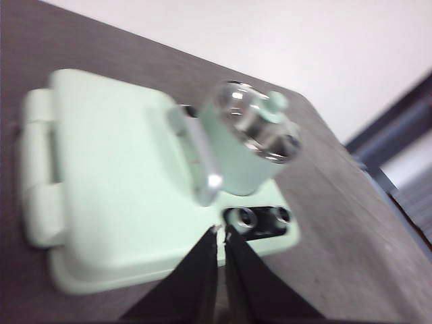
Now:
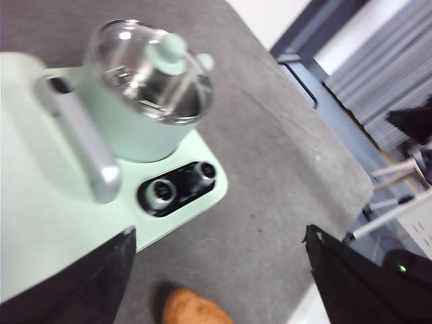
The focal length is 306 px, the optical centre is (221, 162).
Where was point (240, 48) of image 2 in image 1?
[315, 135]
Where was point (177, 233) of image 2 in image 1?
hidden
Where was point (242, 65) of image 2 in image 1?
[316, 147]
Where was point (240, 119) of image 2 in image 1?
[311, 190]
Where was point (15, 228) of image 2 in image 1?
[138, 202]
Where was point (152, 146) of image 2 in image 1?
[242, 177]
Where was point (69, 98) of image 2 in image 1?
[195, 121]
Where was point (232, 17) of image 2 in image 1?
[310, 110]
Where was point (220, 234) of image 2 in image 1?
hidden
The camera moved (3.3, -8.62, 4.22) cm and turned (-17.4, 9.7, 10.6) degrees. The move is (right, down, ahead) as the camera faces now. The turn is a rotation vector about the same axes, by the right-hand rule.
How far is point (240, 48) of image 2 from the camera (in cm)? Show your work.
Same point in image 1: (315, 135)
Lens distortion: small
With the camera's turn undone = (315, 135) rotated by (17.4, -9.7, -10.6) degrees = (250, 25)
Disparity in y = 25 − 48 = -23 px
Pixels from centre = 25 − 162 = -137 px
Depth = (focal length × move down − pixels from centre × move ahead) / disparity = (306 × (-8.62) − (-137) × 4.22) / (-23) = (-2637.72 − (-578.14)) / (-23) = -2059.58 / (-23) = 89.5 cm
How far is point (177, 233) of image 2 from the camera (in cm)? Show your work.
Same point in image 1: hidden, so can't triangulate
Depth ≈ 43.6 cm
